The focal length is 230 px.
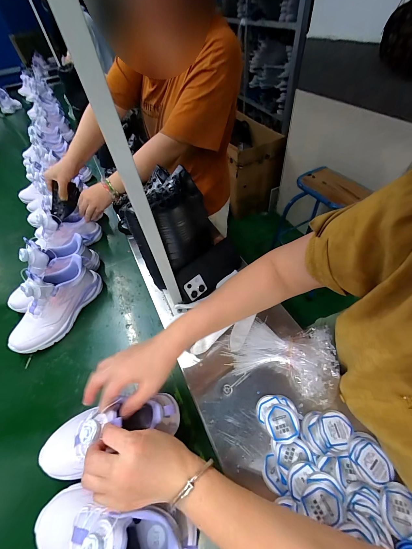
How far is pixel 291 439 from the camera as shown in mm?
332

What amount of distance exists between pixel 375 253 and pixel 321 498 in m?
0.310

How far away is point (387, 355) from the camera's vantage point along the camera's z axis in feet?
0.824

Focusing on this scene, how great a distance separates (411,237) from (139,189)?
28.0 cm

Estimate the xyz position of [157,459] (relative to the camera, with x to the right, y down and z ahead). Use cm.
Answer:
(-5.4, 20.6, 26.1)

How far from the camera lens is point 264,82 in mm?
1629

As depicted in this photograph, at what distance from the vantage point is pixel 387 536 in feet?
0.893

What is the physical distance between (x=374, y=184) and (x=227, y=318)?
1.160 m

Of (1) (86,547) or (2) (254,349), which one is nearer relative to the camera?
(1) (86,547)

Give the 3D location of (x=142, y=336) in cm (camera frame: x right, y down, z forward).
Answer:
(-13.7, 13.2, 50.0)

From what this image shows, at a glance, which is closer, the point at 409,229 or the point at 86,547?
the point at 409,229

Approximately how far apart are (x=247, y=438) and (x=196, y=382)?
0.113 meters

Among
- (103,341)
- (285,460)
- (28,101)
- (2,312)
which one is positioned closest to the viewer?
(285,460)

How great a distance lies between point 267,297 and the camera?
14.32 inches

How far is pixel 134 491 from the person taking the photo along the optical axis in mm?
252

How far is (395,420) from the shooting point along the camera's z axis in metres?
0.268

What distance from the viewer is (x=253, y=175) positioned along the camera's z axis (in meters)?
1.527

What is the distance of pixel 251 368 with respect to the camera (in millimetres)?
404

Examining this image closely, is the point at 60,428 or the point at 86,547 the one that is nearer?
the point at 86,547

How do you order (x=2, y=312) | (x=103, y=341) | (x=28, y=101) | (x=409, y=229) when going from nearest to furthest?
(x=409, y=229)
(x=103, y=341)
(x=2, y=312)
(x=28, y=101)

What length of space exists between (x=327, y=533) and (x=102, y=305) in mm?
526

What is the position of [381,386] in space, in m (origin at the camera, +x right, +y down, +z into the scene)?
(0.219, 0.140, 0.290)

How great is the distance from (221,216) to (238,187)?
72.8 centimetres
